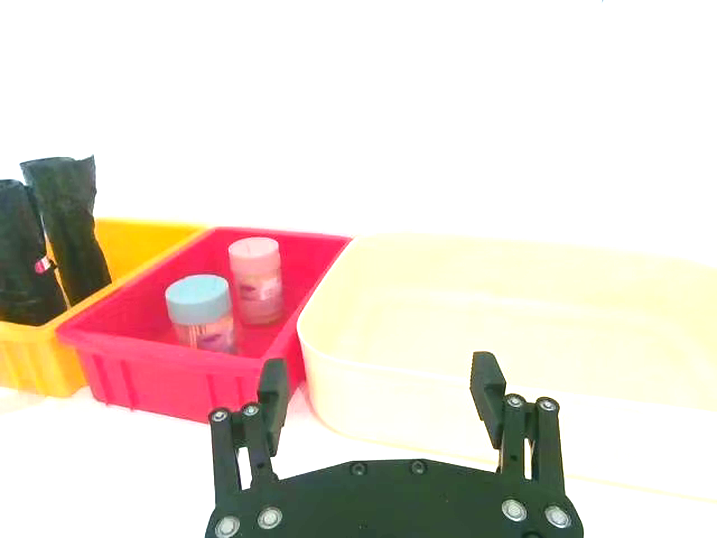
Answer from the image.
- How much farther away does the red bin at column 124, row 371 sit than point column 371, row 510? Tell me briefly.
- That's about 22.8 centimetres.
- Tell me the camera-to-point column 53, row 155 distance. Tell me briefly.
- Point column 53, row 155 sits about 60.6 centimetres away.
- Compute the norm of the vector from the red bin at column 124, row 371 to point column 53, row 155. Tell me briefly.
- approx 44.1 centimetres
